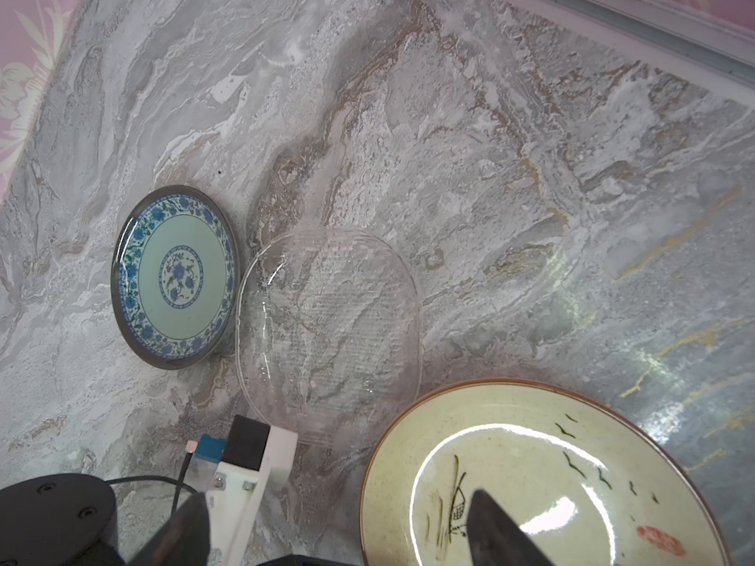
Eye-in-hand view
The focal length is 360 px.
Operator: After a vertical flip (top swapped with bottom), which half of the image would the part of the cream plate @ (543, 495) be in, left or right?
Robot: Right.
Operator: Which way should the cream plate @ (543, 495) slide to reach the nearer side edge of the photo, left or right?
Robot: Right.
